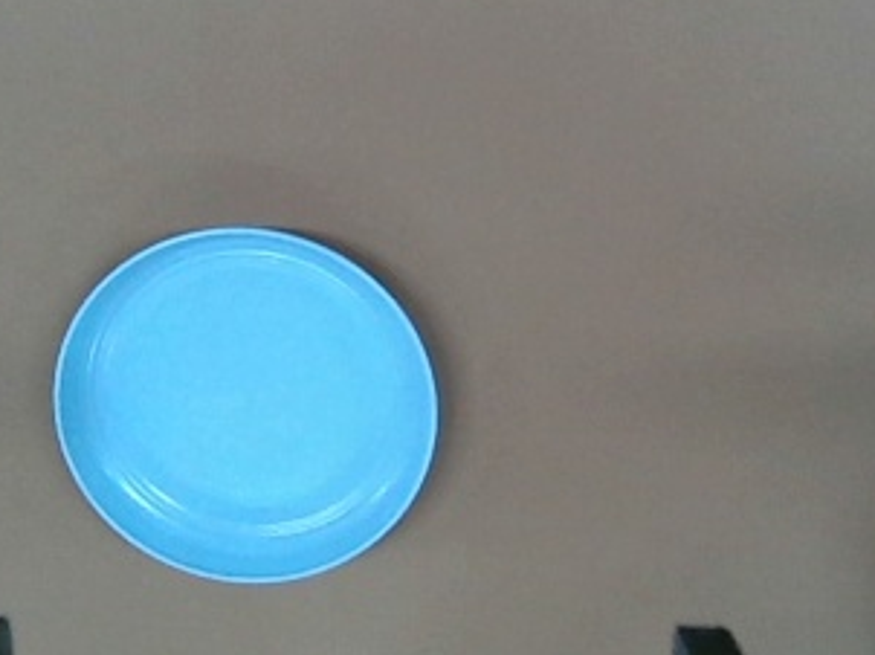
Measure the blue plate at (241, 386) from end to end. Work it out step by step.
Physical size ≈ 20.0 cm
Opposite edges: (56, 405), (436, 405)
Apparent size = 436 - 56 = 380 px
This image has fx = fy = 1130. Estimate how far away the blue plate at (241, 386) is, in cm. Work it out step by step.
Depth = focal length * physical size / apparent size = 1130 * 20.0 / 380 = 59.5 cm
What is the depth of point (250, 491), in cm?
61.1
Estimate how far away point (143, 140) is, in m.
0.570
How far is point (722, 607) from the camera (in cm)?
63.0
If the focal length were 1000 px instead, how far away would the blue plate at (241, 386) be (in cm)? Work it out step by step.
Depth = focal length * physical size / apparent size = 1000 * 20.0 / 380 = 52.6 cm
